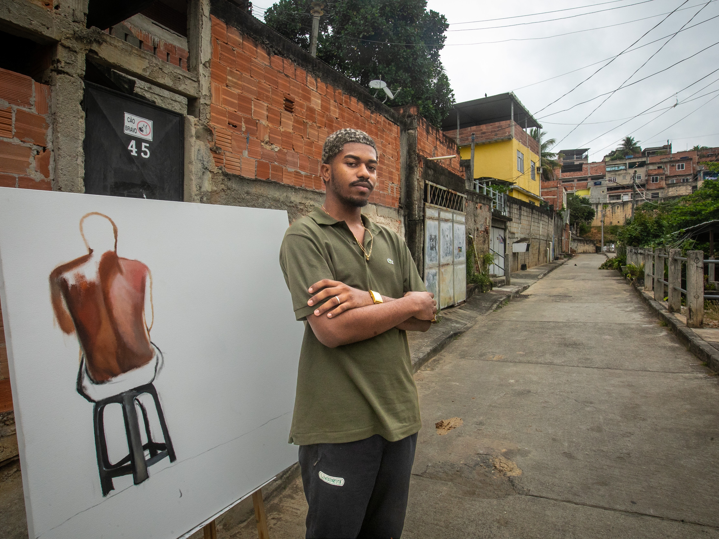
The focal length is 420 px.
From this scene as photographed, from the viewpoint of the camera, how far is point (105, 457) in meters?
1.26

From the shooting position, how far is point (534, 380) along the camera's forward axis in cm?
474

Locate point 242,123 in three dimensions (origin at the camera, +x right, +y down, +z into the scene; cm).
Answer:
(-96, -119, 346)

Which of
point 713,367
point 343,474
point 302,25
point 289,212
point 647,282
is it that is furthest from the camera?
point 302,25

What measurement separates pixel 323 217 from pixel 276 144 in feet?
8.62

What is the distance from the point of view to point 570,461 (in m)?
2.93

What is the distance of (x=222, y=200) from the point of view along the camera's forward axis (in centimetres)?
324

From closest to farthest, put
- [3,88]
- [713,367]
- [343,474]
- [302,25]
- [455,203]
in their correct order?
[343,474]
[3,88]
[713,367]
[455,203]
[302,25]

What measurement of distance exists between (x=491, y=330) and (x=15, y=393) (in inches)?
285

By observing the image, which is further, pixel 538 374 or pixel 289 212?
pixel 538 374

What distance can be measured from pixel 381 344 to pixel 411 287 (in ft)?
1.06

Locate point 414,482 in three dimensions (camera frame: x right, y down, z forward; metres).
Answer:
(0.36, 1.37, 2.74)

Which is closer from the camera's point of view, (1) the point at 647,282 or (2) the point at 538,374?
(2) the point at 538,374

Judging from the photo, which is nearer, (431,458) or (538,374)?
(431,458)

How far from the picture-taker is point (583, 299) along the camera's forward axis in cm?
1073

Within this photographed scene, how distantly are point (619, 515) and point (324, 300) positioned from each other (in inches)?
87.3

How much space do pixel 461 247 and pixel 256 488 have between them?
8.55m

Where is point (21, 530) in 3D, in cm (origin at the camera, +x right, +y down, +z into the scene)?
(-143, 110, 178)

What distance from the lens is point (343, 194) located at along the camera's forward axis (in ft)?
5.08

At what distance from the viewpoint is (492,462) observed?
2940 mm

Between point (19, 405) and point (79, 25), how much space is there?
209cm

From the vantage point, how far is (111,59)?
241 centimetres

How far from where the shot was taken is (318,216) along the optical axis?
1.52 metres
